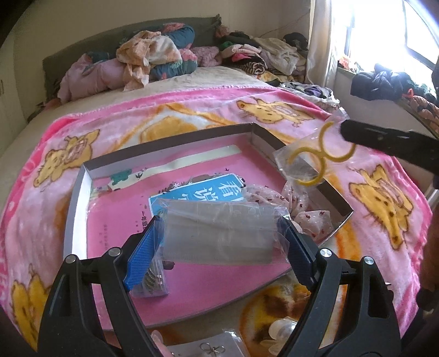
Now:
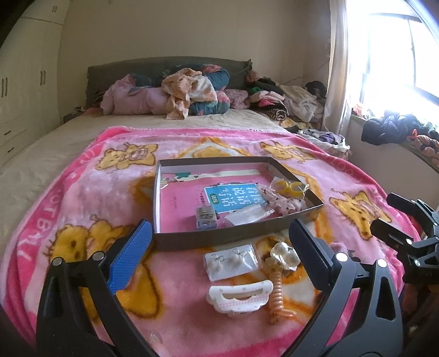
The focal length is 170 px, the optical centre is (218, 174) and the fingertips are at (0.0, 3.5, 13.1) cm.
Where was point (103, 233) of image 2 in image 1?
[39, 298]
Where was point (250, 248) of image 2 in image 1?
[232, 338]
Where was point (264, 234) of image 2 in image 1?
[256, 290]
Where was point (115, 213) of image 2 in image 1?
[44, 264]
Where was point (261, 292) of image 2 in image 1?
out of view
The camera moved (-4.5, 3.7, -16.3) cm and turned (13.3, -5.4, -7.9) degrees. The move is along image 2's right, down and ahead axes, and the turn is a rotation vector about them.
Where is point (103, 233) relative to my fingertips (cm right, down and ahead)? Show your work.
Same point in image 1: (39, 298)
Lens distortion: too large to triangulate
Depth by eye ≈ 21.5 cm
Right of the camera ≈ -18.8 cm
Down from the camera ≈ 9.5 cm
Offset = (right, down, depth) - fingertips = (-18.8, 9.5, 21.5) - (0.0, 3.5, 13.1) = (-18.8, 6.0, 8.4) cm
Is that point where the fingertips would close? no
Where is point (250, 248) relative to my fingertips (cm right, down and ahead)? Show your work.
Same point in image 1: (232, 338)
Lens distortion: too large to triangulate
Depth by eye ≈ 21.4 cm
Right of the camera ≈ 4.4 cm
Down from the camera ≈ 10.2 cm
Offset = (right, down, depth) - fingertips = (4.4, 10.2, 21.4) - (0.0, 3.5, 13.1) = (4.4, 6.7, 8.3) cm
Is that point where the fingertips would close? no
